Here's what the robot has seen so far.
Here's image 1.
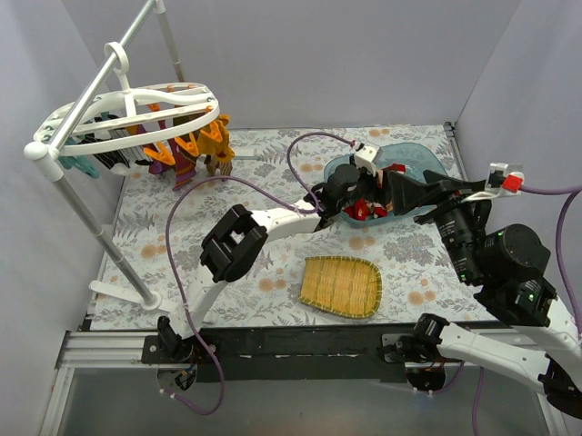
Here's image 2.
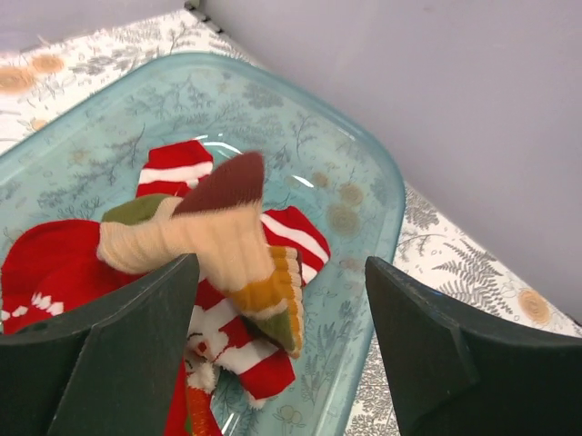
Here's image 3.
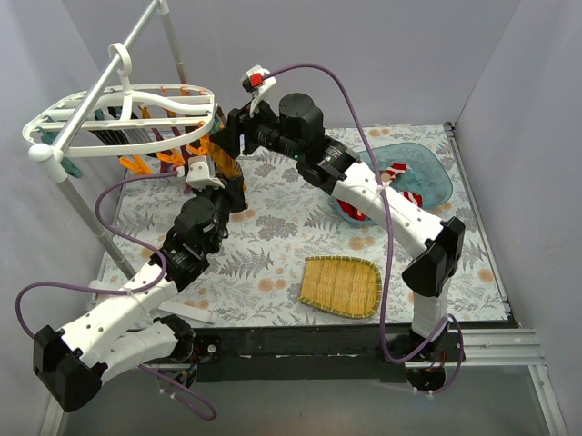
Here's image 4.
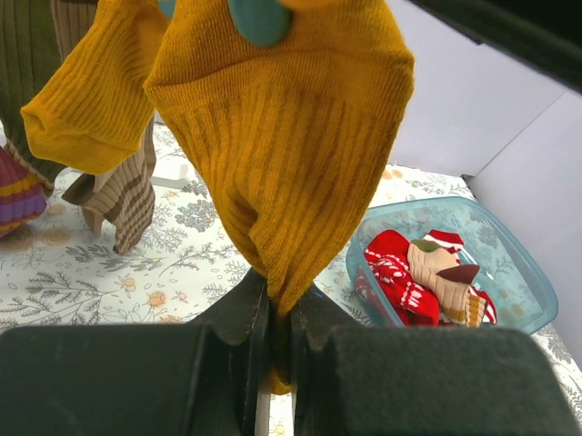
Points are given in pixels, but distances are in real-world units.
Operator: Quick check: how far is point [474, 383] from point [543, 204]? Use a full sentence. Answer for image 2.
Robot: From point [474, 383] to point [543, 204] it is 0.414 m.
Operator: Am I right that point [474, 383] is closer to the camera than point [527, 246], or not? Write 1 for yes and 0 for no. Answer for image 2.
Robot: 1
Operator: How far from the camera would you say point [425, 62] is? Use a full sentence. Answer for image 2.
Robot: Looking through the camera, point [425, 62] is about 0.384 m away.
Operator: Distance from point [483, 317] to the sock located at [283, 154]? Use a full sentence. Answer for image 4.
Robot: The estimated distance from point [483, 317] to the sock located at [283, 154] is 0.587 m.
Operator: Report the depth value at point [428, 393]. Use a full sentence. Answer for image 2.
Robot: Point [428, 393] lies at roughly 0.083 m from the camera.
